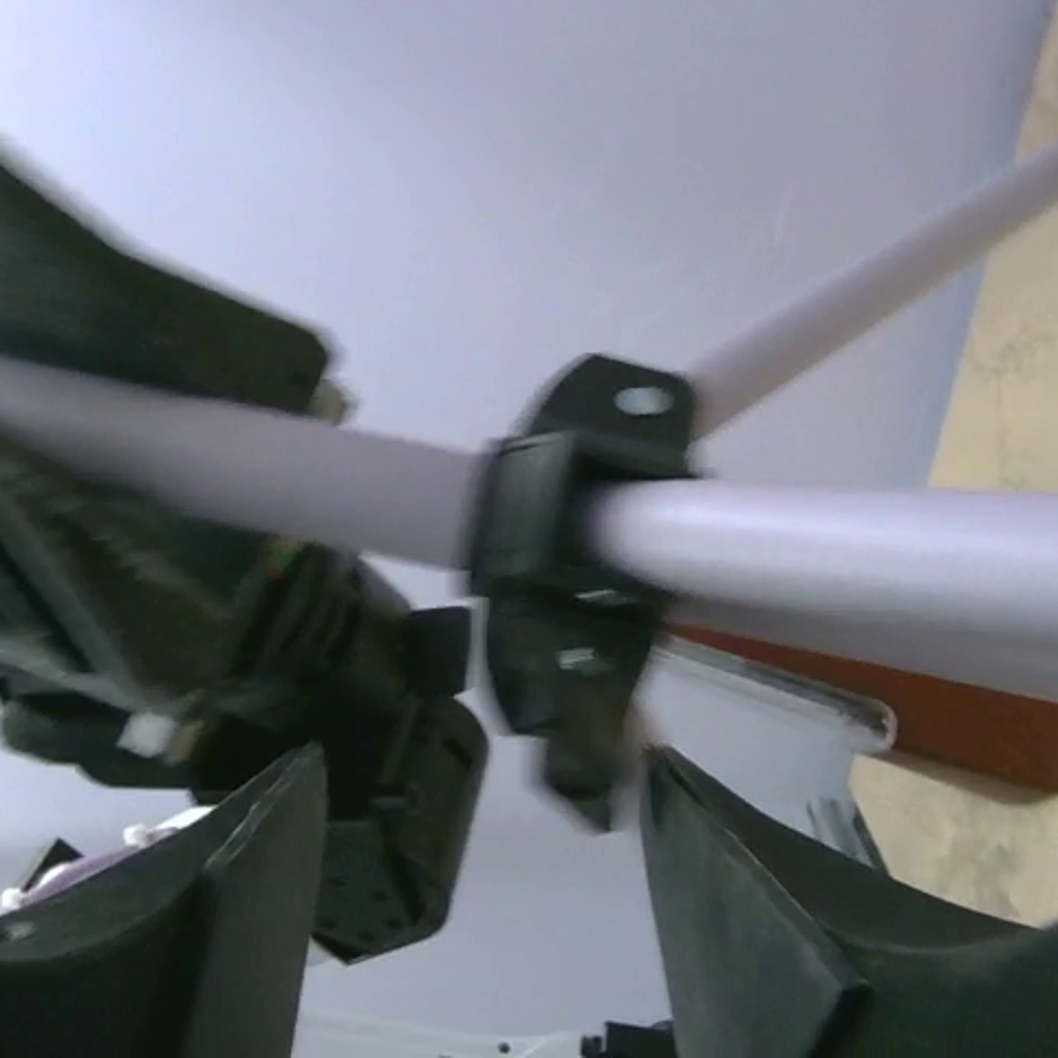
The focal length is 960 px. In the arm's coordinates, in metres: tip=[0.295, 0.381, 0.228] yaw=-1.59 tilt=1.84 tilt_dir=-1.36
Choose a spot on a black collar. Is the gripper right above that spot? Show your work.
Black collar: pixel (578, 554)
Spot straight below the gripper: (482, 776)
Gap right in the picture ≈ 0.017 m
Gap up in the picture ≈ -0.039 m, after correcting for the viewing angle (in raw pixels, the point is above the landing spot)
Picture right, in the arm's axes = (cos(yaw), sin(yaw)) = (cos(-1.59), sin(-1.59)) = (-0.019, -1.000)
Picture up, in the arm's axes = (-sin(yaw), cos(yaw)) = (1.000, -0.019)
Move = gap right × picture right + gap up × picture up = 0.017 × (-0.019, -1.000) + (-0.039) × (1.000, -0.019) = (-0.039, -0.016) m
Goal = tip + move = (0.295, 0.381) + (-0.039, -0.016) = (0.256, 0.365) m
Length of the move = √((-0.039)² + (-0.016)²) = 0.042 m
Lined up (within 0.02 m)? 0.042 ≥ 0.02, so no
